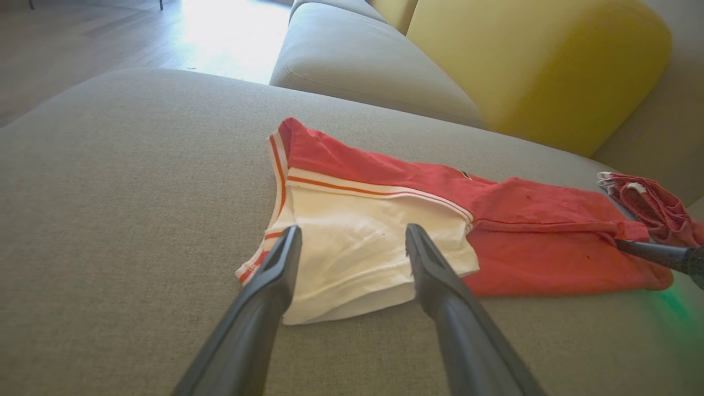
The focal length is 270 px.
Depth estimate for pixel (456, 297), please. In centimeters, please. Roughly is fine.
About 7 cm from the camera.

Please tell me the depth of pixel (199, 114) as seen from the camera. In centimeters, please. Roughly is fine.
Roughly 29 cm from the viewpoint.

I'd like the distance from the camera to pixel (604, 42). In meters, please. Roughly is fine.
Roughly 0.56 m from the viewpoint.

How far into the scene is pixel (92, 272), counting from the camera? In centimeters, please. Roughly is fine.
Around 15 cm.

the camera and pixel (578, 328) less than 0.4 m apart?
Yes.

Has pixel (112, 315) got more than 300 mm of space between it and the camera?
No.

